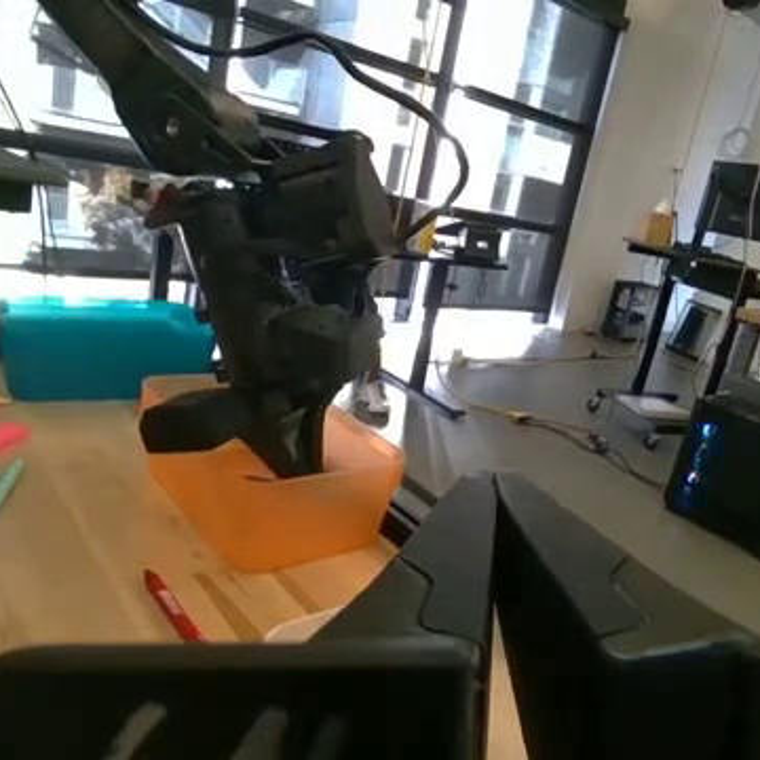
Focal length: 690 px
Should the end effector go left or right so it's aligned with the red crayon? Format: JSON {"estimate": "left"}
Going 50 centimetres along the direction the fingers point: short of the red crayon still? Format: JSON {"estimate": false}
